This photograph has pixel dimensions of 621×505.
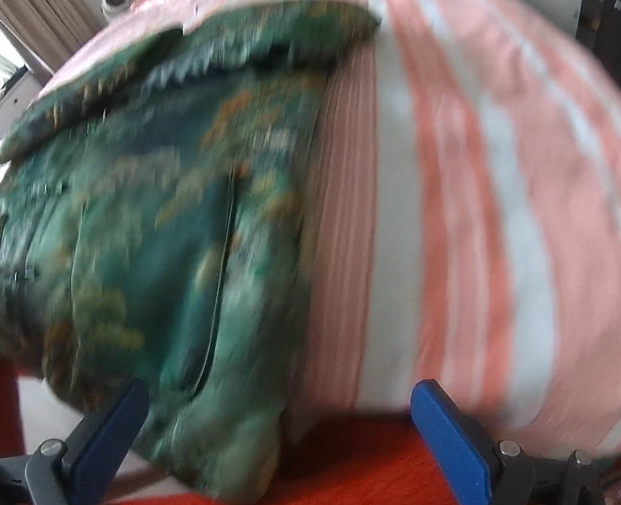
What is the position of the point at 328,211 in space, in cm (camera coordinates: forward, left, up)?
(17.3, -1.0, 2.3)

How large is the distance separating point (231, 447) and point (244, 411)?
21mm

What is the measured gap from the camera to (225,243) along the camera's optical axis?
0.506 feet

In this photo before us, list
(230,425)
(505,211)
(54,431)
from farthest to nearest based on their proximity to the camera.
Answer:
(54,431)
(505,211)
(230,425)

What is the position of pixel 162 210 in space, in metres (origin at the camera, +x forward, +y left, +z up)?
(0.171, 0.087, 0.027)

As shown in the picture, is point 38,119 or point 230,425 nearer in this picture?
point 230,425

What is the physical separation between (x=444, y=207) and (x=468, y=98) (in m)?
0.118

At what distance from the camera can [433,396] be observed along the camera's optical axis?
8.7cm

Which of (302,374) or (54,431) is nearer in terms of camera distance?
(302,374)

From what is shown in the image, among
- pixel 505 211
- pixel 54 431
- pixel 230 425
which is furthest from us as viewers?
pixel 54 431

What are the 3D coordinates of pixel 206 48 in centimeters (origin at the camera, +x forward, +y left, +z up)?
(22.3, 8.4, 18.5)

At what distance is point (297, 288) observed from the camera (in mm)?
146

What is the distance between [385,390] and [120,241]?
0.174 metres

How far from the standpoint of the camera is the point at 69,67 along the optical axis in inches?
24.29

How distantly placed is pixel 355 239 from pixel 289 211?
38 millimetres

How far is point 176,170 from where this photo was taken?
183mm

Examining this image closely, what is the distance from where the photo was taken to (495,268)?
0.139 meters

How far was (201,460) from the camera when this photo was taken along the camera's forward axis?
4.83 inches

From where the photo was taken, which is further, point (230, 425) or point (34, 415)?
point (34, 415)

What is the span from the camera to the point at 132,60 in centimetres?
26.4

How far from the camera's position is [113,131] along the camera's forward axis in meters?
0.242

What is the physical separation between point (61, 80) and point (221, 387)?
3.123 feet

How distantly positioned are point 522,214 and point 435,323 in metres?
0.087
